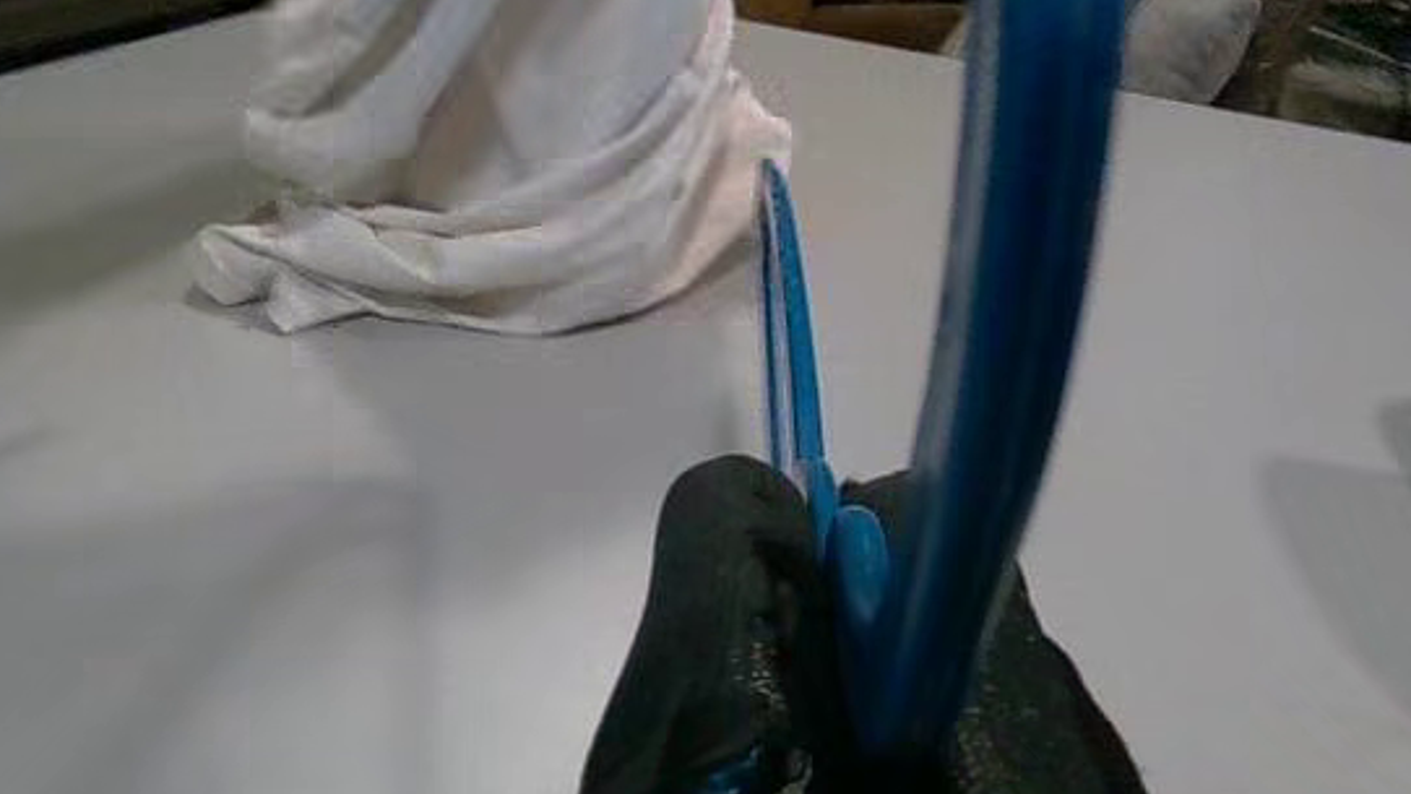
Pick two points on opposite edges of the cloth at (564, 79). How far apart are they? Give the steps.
Actual size ≈ 16.8 cm
Opposite edges: (261, 79), (740, 79)
Size in the image = 740 − 261 = 479 px
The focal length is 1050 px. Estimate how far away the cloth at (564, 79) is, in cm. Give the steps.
Distance from the camera = focal length × actual size / size in the image = 1050 × 16.8 / 479 = 36.8 cm
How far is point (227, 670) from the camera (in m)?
0.250
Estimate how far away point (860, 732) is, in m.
0.064
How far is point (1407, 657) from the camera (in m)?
0.274
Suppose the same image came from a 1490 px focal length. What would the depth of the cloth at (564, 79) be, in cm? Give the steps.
Distance from the camera = focal length × actual size / size in the image = 1490 × 16.8 / 479 = 52.3 cm
